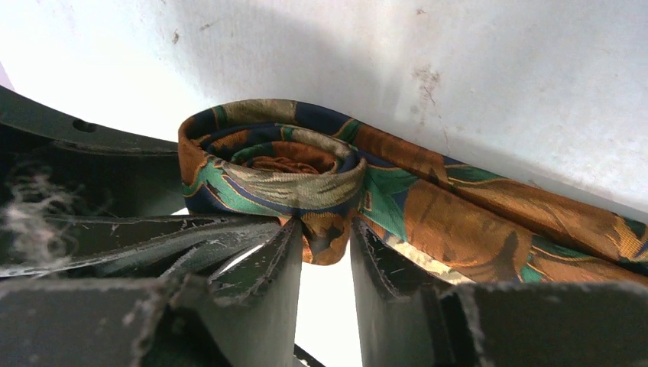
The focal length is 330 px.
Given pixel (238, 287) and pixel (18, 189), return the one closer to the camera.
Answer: pixel (238, 287)
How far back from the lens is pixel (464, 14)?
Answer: about 0.107m
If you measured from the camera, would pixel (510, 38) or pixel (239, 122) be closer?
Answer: pixel (510, 38)
